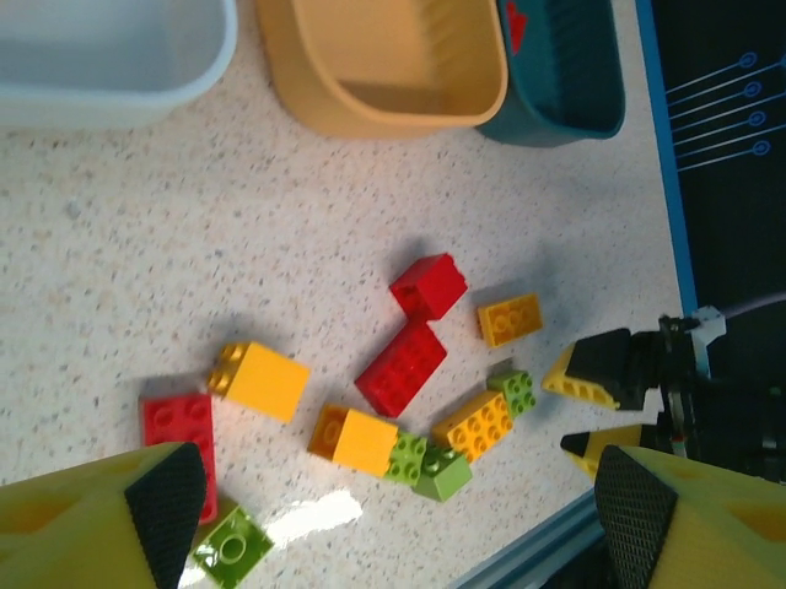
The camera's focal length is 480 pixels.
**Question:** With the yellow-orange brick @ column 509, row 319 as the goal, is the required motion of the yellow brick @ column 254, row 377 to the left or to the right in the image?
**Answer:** right

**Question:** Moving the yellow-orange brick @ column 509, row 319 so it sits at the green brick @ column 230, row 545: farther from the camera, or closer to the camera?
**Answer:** closer

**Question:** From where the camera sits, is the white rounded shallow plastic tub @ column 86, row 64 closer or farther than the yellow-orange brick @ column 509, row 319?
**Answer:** closer

